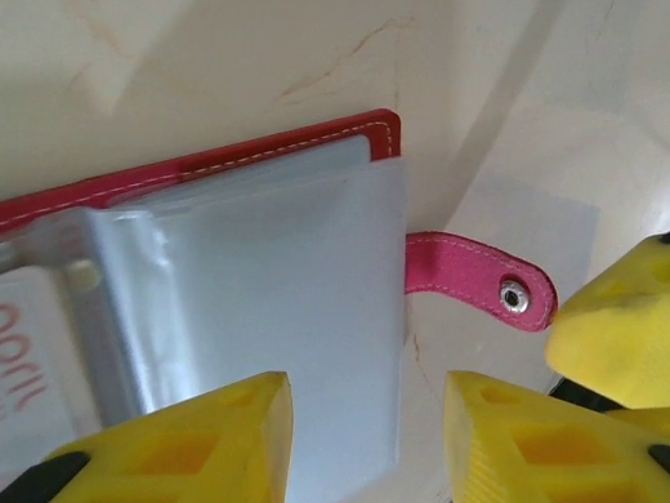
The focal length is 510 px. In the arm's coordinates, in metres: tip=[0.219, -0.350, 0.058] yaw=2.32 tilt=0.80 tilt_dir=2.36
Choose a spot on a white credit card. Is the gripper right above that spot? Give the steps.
White credit card: pixel (18, 396)
Going straight down, the gripper lands at: (273, 330)
Offset right in the picture ~ -0.046 m
Offset up in the picture ~ 0.010 m (measured parallel to the ground, though from here the point appears below the landing spot)
Picture right, in the arm's axes = (cos(yaw), sin(yaw)) = (cos(2.32), sin(2.32)) = (-0.681, 0.732)
Picture up, in the arm's axes = (-sin(yaw), cos(yaw)) = (-0.732, -0.681)
Move = offset right * picture right + offset up * picture up = -0.046 * (-0.681, 0.732) + 0.010 * (-0.732, -0.681) = (0.024, -0.040) m
New position = tip + move = (0.219, -0.350) + (0.024, -0.040) = (0.243, -0.390) m
Distance to move = sqrt(0.024**2 + (-0.040)**2) = 0.047 m
Lined up (within 0.02 m)? 0.047 >= 0.02, so no
